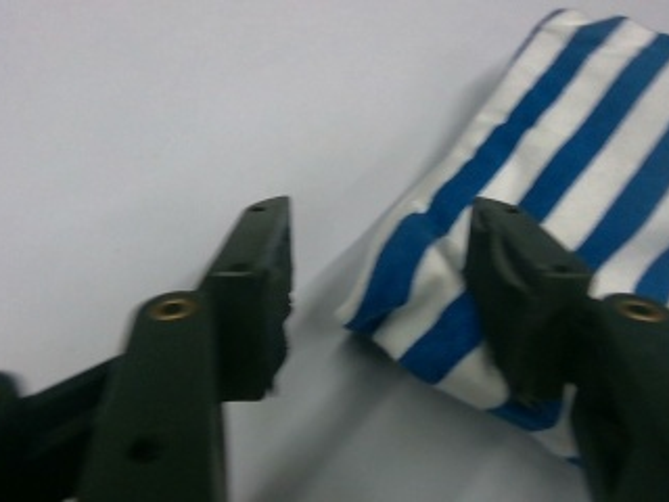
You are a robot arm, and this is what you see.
What is the Euclidean distance between the surface at (216,279) and the surface at (391,88)? Answer: The distance is about 11.7 cm.
What is the Euclidean distance between the surface at (427,222) and the surface at (632,208)? Answer: The distance is about 5.5 cm.
What is the Euclidean distance between the surface at (617,415) and the surface at (469,105)? Answer: The distance is about 12.5 cm.
Farther one, the surface at (427,222) or the surface at (617,415)? Answer: The more distant is the surface at (427,222).
What's the distance from my viewpoint to the surface at (632,208)? Answer: Roughly 11.8 cm.
